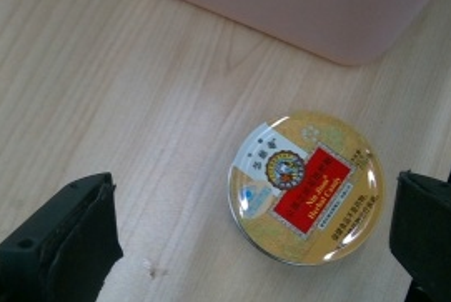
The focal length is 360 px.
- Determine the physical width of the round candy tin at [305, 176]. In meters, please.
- Looks like 0.068m.
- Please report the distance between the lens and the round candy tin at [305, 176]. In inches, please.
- About 6.5in from the camera.
